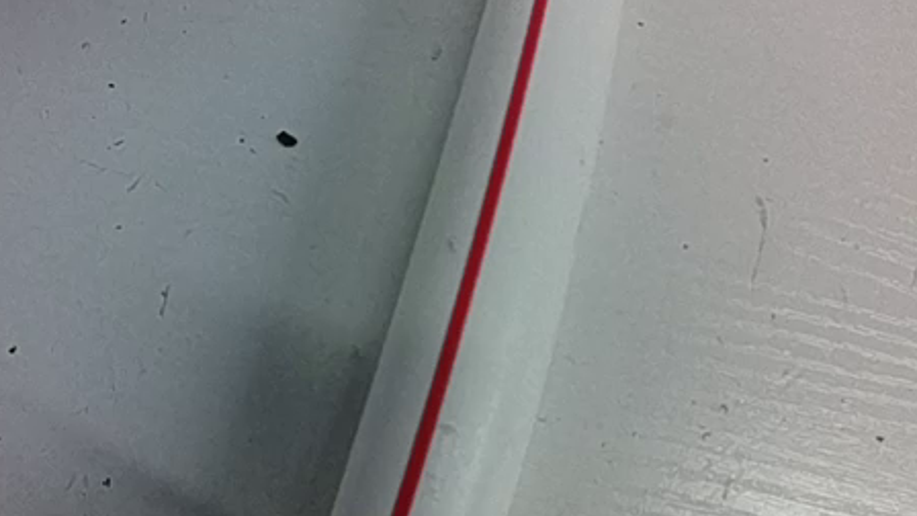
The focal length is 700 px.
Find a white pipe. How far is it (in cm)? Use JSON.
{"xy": [496, 381], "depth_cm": 10.1}
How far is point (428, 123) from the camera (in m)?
0.134
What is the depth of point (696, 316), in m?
0.109
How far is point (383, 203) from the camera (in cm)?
13.0
